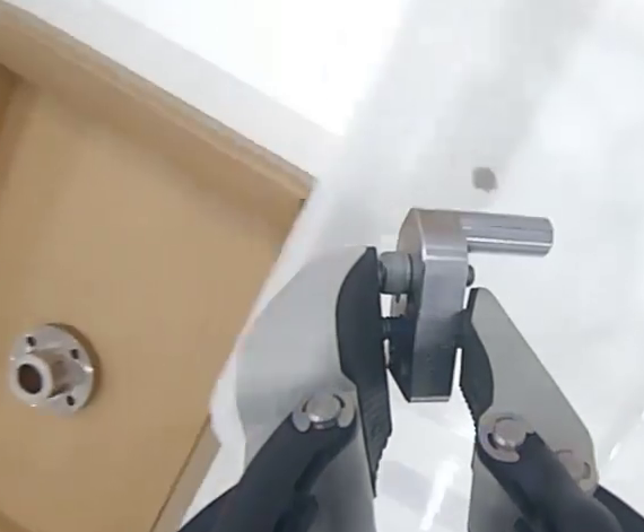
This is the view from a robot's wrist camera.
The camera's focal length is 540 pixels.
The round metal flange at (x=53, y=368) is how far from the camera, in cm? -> 32.9 cm
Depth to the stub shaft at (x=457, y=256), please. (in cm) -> 12.4 cm
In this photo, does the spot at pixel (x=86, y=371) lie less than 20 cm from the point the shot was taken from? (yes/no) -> no
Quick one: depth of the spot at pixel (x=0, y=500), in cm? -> 36.7 cm
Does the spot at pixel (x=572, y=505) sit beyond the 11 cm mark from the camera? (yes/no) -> no
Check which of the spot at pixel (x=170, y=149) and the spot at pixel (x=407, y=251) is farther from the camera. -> the spot at pixel (x=170, y=149)
